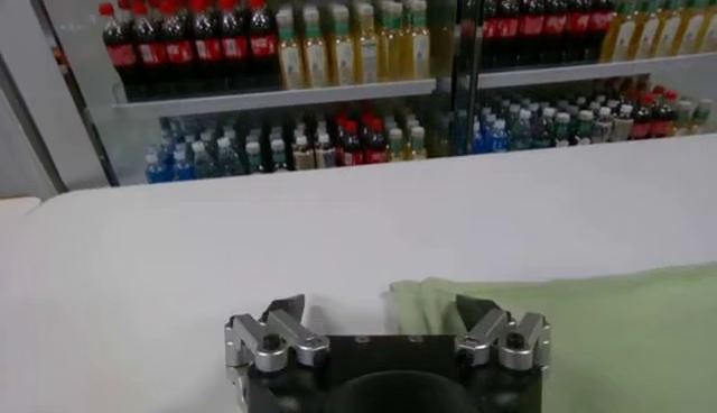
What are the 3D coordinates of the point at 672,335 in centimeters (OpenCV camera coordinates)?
(18.2, 7.1, 21.3)

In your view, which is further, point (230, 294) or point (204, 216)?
point (204, 216)

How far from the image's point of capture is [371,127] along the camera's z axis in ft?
3.684

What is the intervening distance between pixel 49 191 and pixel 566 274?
2.116 meters

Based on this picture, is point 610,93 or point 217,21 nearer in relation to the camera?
point 217,21

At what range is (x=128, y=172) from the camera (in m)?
1.047

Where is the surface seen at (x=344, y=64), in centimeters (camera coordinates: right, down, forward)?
(-3.9, -40.8, 102.2)

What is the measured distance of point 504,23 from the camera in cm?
103.1

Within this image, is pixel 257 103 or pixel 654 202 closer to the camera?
pixel 654 202

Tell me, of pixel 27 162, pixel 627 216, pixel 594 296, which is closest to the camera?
pixel 594 296

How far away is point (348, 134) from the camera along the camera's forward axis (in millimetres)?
1117

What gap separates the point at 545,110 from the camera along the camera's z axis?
116.1 centimetres

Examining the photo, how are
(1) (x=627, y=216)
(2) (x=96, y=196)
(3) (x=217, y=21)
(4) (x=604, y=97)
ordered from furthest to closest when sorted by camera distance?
(4) (x=604, y=97)
(3) (x=217, y=21)
(2) (x=96, y=196)
(1) (x=627, y=216)

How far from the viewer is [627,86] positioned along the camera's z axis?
1.291 m

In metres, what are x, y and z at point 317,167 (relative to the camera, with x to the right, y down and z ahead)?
(-0.128, -0.138, 1.152)

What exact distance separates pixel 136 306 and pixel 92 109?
92.5 centimetres

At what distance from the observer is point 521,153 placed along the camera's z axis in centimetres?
40.5

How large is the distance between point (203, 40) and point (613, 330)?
1.046m

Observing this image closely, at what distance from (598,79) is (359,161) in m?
0.970

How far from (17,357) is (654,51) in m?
1.542

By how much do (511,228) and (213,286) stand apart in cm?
23.1

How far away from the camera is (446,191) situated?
1.147 feet

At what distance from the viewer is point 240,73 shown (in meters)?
1.005
